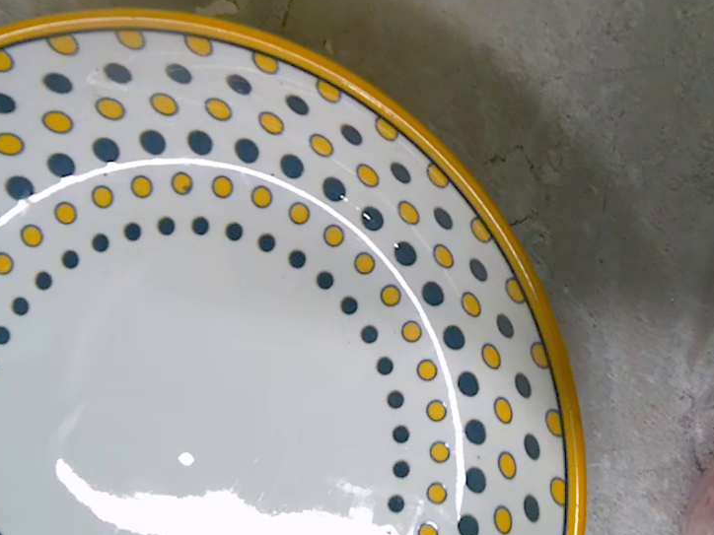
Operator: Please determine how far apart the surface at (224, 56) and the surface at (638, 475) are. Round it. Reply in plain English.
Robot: A string stretched from the surface at (224, 56) to the surface at (638, 475) would measure 15 cm.
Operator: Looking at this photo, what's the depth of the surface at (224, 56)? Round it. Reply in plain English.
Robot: The camera is separated from the surface at (224, 56) by 16 cm.
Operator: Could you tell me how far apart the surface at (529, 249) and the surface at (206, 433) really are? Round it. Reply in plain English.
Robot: The actual distance between the surface at (529, 249) and the surface at (206, 433) is close to 10 cm.
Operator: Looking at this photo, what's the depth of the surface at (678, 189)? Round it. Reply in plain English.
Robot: The surface at (678, 189) appears at a camera distance of 17 cm.
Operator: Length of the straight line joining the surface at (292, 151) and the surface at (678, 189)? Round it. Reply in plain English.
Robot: The distance of the surface at (292, 151) from the surface at (678, 189) is about 10 cm.
